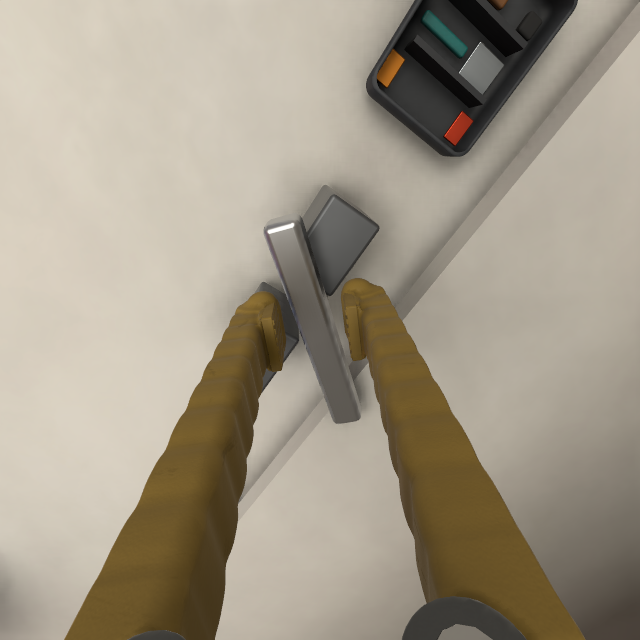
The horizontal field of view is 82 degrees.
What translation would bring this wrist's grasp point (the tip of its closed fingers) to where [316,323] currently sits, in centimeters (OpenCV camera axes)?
(0.2, 0.3, 1.6)

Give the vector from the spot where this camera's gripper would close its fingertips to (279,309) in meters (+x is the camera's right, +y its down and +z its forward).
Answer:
(-0.020, -0.006, -0.006)

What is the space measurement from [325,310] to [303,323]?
18mm

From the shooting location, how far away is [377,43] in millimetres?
269

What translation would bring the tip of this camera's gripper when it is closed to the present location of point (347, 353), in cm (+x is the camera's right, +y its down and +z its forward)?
(3.2, 3.5, 14.2)

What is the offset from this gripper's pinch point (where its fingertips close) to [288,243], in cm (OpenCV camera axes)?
(-1.4, -4.5, -1.2)

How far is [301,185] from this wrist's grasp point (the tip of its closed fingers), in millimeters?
133

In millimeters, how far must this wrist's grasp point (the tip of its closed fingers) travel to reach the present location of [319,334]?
23

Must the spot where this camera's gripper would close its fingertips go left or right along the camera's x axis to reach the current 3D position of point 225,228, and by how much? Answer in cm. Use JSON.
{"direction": "left", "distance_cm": 7.7}

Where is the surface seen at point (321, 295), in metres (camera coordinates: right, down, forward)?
(0.001, -0.016, 0.241)

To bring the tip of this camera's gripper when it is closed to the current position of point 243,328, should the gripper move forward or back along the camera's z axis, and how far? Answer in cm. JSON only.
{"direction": "back", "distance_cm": 4.3}

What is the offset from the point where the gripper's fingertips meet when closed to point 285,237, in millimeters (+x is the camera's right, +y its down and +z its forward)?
(-16, -48, -14)

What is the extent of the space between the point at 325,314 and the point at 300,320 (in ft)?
0.057

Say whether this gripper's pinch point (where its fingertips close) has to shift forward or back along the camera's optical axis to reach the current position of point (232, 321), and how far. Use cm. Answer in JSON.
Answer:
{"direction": "back", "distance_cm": 2.8}

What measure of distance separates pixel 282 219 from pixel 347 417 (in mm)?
161

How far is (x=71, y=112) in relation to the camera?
27.5 cm

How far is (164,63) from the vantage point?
0.266 meters

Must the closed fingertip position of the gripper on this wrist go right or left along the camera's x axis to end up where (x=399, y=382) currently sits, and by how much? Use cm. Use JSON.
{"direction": "right", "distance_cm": 3.1}

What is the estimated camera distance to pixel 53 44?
25.8cm

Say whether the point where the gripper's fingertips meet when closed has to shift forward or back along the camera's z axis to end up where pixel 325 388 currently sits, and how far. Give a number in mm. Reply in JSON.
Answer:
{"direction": "forward", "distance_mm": 45}
